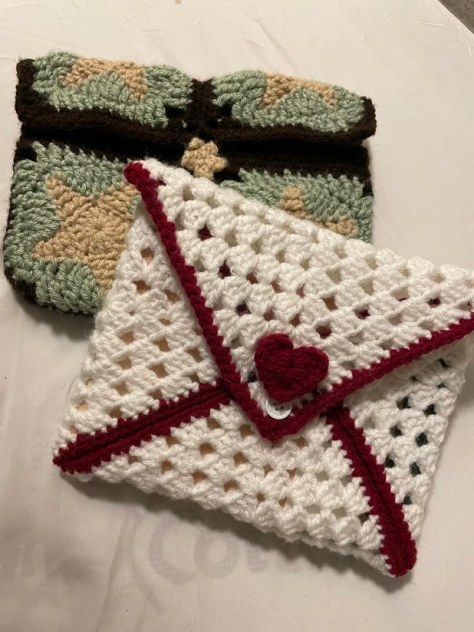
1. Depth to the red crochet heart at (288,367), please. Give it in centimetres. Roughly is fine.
53
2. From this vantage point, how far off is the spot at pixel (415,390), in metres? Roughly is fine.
0.57
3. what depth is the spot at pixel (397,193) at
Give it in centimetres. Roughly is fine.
64
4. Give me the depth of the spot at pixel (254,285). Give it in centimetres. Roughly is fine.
54
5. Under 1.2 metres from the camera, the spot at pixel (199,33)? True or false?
true
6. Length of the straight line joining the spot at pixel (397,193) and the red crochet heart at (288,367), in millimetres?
178
